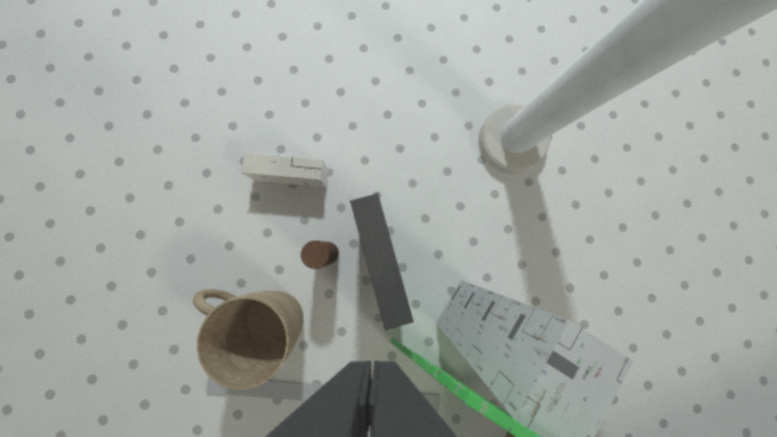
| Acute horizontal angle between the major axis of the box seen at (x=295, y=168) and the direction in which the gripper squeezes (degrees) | 6° |
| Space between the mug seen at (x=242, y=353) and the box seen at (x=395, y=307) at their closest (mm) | 91 mm |
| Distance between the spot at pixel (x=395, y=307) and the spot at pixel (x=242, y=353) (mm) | 210 mm |
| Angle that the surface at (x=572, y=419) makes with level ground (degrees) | 0° |
